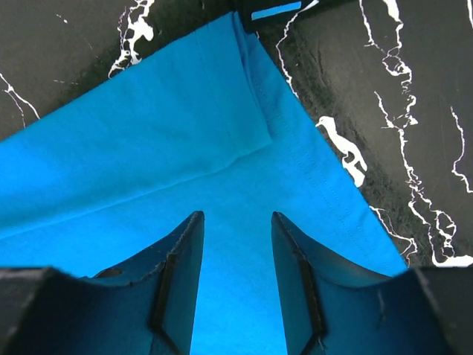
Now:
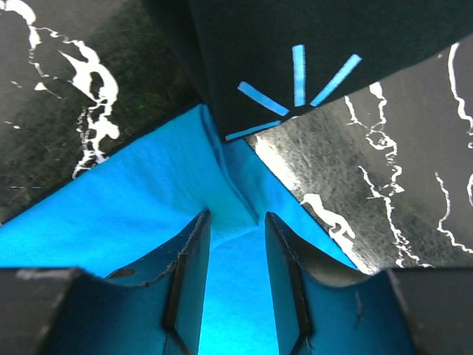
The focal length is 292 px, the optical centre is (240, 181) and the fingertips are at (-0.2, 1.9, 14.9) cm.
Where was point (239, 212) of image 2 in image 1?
[257, 128]
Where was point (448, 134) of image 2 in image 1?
[464, 66]
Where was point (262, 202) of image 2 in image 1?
[280, 120]
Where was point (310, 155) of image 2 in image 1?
[328, 74]
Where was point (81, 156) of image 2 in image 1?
[118, 55]
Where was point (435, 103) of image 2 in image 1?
[452, 32]
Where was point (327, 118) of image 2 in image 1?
[346, 37]
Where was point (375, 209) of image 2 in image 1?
[389, 141]
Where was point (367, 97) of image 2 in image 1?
[385, 19]
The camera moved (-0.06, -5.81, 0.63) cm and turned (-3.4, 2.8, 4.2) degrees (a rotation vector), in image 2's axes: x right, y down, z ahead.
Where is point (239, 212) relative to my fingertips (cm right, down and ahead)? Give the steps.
Same point in image 1: (257, 128)
Lens distortion: small
Corrected for the turn = (257, 128) rotated by (3.4, -2.8, -4.2) degrees = (238, 109)
Disparity in y = 109 − 212 = -103 px
Pixels from centre = 109 − 181 = -72 px
Depth = (focal length × move down − pixels from centre × move ahead) ÷ disparity = (292 × (-5.81) − (-72) × 0.63) ÷ (-103) = (-1696.52 − (-45.36)) ÷ (-103) = -1651.16 ÷ (-103) = 16.0 cm
Right of the camera = (x − centre x) × depth ÷ focal length = (239 − 240) × 16.0 ÷ 292 = -0.1 cm
Down from the camera = (y − centre y) × depth ÷ focal length = (212 − 181) × 16.0 ÷ 292 = 1.7 cm
Offset = (right, down, depth) − fingertips = (-0.1, 1.7, 16.0) − (-0.2, 1.9, 14.9) = (0.1, -0.2, 1.1) cm
If I closed now, would that point be between the fingertips? maybe
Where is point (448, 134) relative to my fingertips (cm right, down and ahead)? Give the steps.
Same point in image 1: (464, 66)
Lens distortion: small
Corrected for the turn = (464, 66) rotated by (3.4, -2.8, -4.2) degrees = (438, 34)
Disparity in y = 34 − 134 = -100 px
Pixels from centre = 34 − 181 = -147 px
Depth = (focal length × move down − pixels from centre × move ahead) ÷ disparity = (292 × (-5.81) − (-147) × 0.63) ÷ (-100) = (-1696.52 − (-92.61)) ÷ (-100) = -1603.91 ÷ (-100) = 16.0 cm
Right of the camera ≈ 11.6 cm
Down from the camera ≈ -2.7 cm
Offset = (right, down, depth) − fingertips = (11.6, -2.7, 16.0) − (-0.2, 1.9, 14.9) = (11.8, -4.6, 1.1) cm
If I closed now, would that point be between the fingertips? no
